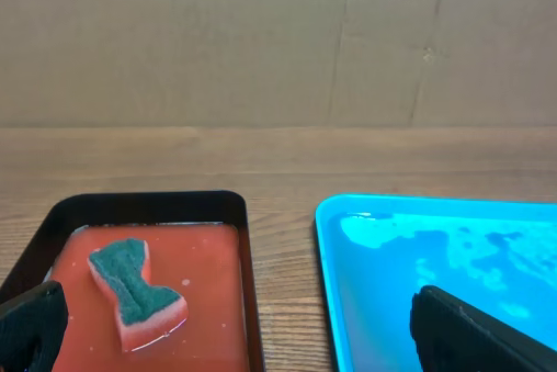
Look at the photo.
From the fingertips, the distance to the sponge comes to 18.4cm.
